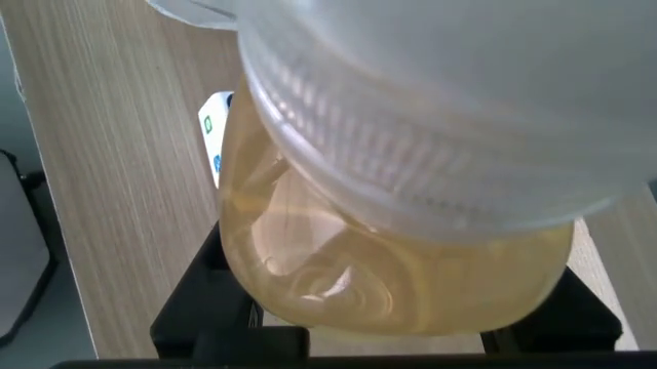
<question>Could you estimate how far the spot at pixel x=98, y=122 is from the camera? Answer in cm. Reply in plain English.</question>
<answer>The range from the camera to the spot at pixel x=98, y=122 is 32.9 centimeters.</answer>
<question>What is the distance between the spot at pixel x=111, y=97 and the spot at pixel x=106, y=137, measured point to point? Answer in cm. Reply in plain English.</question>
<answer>The actual distance between the spot at pixel x=111, y=97 and the spot at pixel x=106, y=137 is close to 4.4 centimeters.</answer>
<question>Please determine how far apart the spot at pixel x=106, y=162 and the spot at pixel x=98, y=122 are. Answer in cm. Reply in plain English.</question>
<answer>Measured point to point, the spot at pixel x=106, y=162 and the spot at pixel x=98, y=122 are 4.2 centimeters apart.</answer>
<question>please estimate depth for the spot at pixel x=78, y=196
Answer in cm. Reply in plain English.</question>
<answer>Along the camera's viewing axis, the spot at pixel x=78, y=196 is 30.5 centimeters out.</answer>
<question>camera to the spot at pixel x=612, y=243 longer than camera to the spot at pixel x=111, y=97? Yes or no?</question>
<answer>No</answer>
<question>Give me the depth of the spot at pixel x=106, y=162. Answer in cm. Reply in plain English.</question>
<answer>Relative to the camera, the spot at pixel x=106, y=162 sits at a depth of 32.4 centimeters.</answer>
